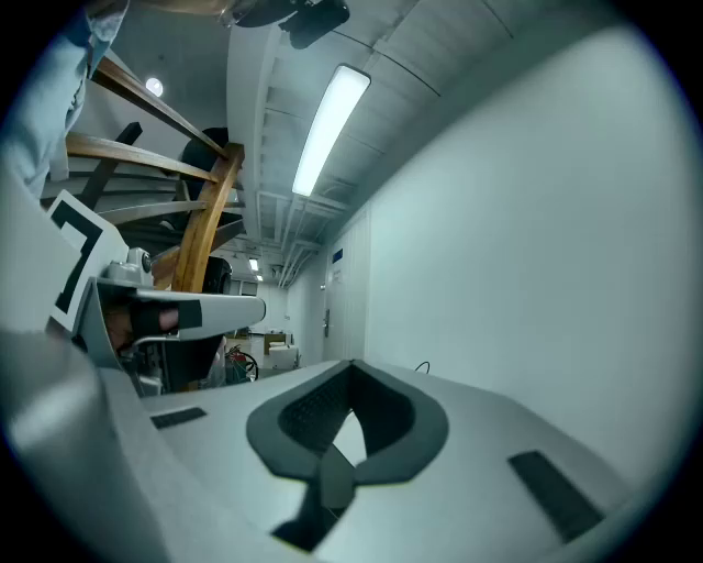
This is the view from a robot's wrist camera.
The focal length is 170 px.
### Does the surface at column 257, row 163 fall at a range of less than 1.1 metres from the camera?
no

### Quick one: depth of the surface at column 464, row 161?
0.65 metres

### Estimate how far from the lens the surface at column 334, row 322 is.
1.63 metres

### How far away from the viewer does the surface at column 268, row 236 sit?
2.94 metres

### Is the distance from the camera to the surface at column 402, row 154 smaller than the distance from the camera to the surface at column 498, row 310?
no

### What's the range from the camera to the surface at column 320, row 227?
2.57 metres

